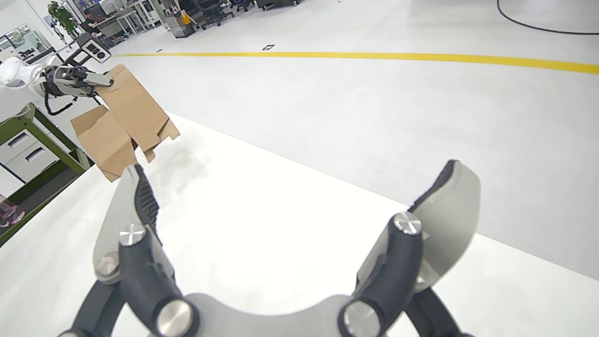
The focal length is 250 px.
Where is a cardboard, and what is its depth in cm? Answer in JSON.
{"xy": [108, 135], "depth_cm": 46.1}
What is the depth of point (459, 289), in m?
0.248
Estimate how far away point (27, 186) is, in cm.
103.4
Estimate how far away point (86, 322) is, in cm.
6.5
